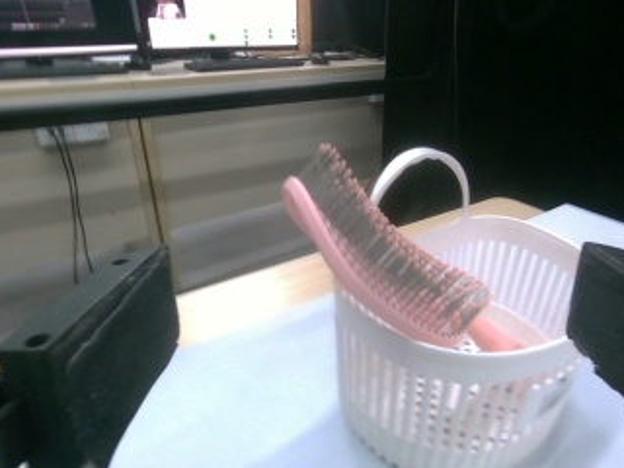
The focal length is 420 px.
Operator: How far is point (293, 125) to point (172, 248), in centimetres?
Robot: Roughly 64.5 cm.
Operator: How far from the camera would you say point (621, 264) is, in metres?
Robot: Roughly 0.076 m.
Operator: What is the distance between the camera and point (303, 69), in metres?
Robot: Roughly 1.517 m.
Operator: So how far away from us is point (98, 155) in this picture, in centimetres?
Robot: Roughly 124.5 cm.
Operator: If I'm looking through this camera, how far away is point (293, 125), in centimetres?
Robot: Roughly 159.1 cm.
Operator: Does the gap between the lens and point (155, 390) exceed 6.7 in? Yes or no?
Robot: Yes.
